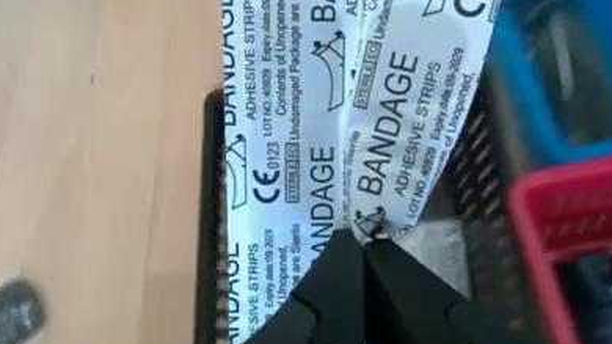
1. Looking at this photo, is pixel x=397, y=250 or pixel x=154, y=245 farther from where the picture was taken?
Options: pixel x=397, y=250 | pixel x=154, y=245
pixel x=154, y=245
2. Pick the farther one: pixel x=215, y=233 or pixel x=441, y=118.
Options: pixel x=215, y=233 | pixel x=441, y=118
pixel x=215, y=233
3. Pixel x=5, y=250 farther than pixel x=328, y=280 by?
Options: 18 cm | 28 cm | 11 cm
18 cm
